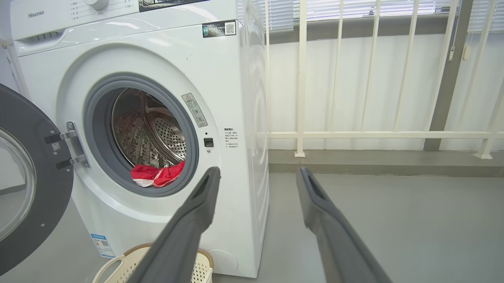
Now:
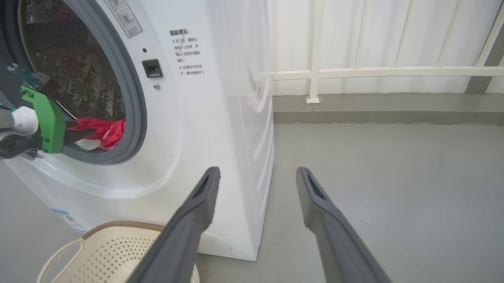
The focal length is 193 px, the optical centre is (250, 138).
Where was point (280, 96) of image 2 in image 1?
[273, 150]
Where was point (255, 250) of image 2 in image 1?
[256, 270]
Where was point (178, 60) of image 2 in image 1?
[226, 141]
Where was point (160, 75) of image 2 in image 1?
[211, 145]
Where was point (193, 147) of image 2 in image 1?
[224, 186]
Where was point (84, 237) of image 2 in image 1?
[125, 254]
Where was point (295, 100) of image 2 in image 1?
[286, 154]
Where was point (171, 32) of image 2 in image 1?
[224, 129]
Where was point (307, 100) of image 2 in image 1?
[295, 154]
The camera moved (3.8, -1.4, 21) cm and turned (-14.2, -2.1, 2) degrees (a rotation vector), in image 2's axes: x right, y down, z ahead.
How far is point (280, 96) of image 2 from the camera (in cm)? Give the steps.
Same point in image 1: (273, 150)
Lens distortion: small
Corrected for the turn = (273, 150) rotated by (14.2, 2.1, -2) degrees = (280, 101)
Parallax in y = 101 − 96 = 5 px, too small to triangulate
Depth ≈ 112.0 cm
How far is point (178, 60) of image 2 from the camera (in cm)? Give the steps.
Same point in image 1: (226, 141)
Lens distortion: small
Corrected for the turn = (226, 141) rotated by (14.2, 2.1, -2) degrees = (232, 93)
Parallax in x = 232 − 178 = 54 px
Pixels from centre = 232 − 250 = -18 px
Depth = (focal length × move right − pixels from centre × move ahead) ÷ parallax = (193 × 3.8 − (-18) × 21) ÷ 54 = (733.4 − (-378)) ÷ 54 = 1111.4 ÷ 54 = 20.6 cm
